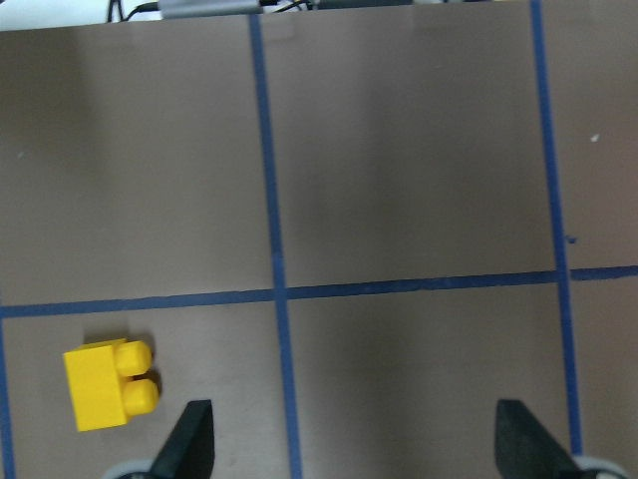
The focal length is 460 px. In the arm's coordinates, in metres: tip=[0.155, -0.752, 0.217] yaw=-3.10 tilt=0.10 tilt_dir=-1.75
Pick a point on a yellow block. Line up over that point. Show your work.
Yellow block: at (107, 396)
Going straight down, the gripper lands at: (331, 308)
Offset right in the image ≈ -0.173 m
Offset up in the image ≈ -0.060 m
Image right, in the arm's axes = (cos(yaw), sin(yaw)) = (cos(-3.10), sin(-3.10)) = (-0.999, -0.042)
Image up, in the arm's axes = (-sin(yaw), cos(yaw)) = (0.042, -0.999)
Move = offset right * image right + offset up * image up = -0.173 * (-0.999, -0.042) + (-0.060) * (0.042, -0.999) = (0.170, 0.067) m
Target = tip + move = (0.155, -0.752) + (0.170, 0.067) = (0.325, -0.685) m
Distance to move = sqrt(0.170^2 + 0.067^2) = 0.183 m
Lined up to begin with (within 0.02 m)? 0.183 >= 0.02, so no
